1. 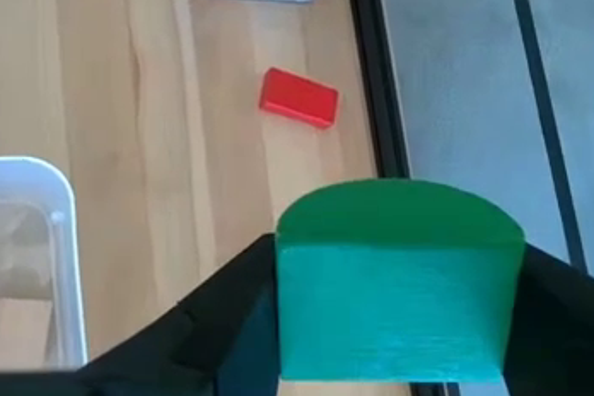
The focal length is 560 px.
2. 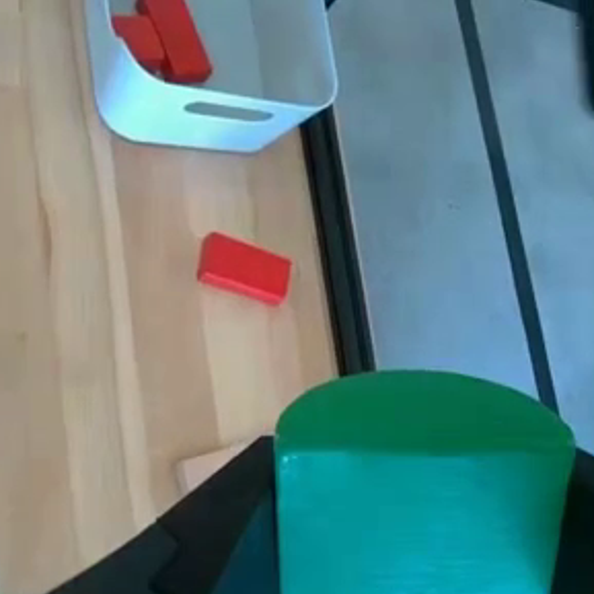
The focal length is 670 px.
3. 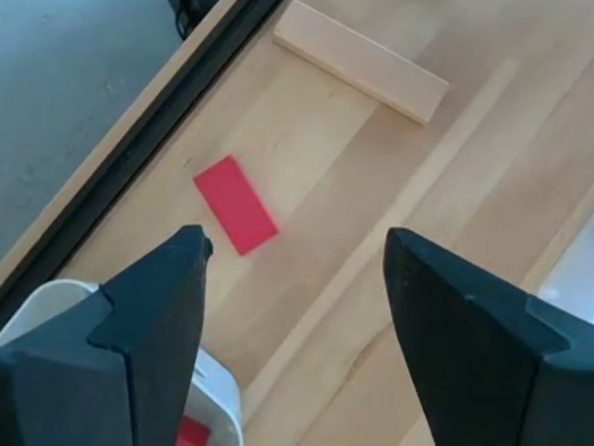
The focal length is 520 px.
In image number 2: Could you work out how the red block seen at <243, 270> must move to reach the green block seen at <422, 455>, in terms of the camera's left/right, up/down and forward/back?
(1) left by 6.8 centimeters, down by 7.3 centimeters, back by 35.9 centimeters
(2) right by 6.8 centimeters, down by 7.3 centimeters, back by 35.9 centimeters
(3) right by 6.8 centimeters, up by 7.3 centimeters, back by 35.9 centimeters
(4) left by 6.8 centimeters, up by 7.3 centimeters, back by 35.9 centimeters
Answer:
2
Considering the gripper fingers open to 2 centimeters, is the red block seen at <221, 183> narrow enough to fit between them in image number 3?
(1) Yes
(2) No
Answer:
2
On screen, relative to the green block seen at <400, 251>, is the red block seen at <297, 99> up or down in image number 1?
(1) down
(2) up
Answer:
2
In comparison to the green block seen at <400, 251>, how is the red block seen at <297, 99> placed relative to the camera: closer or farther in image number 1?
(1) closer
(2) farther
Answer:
2
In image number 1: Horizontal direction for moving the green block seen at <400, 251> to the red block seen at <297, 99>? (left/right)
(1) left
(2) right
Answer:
1
